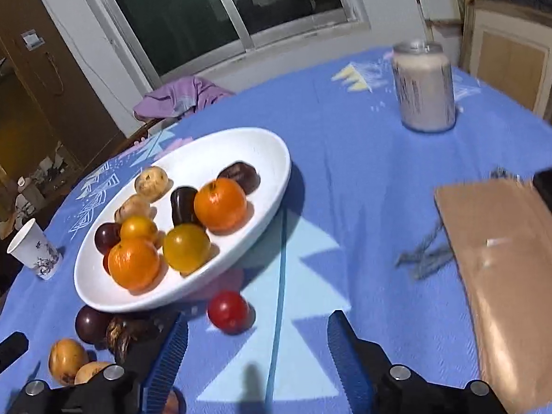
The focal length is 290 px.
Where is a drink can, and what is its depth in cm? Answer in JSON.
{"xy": [424, 85], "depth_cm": 21.0}
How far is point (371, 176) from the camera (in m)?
0.237
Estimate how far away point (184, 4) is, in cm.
104.1
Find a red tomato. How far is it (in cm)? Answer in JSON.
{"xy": [228, 310], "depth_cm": 17.8}
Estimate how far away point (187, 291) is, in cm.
19.4
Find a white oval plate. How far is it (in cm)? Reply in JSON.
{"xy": [271, 158], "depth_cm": 28.0}
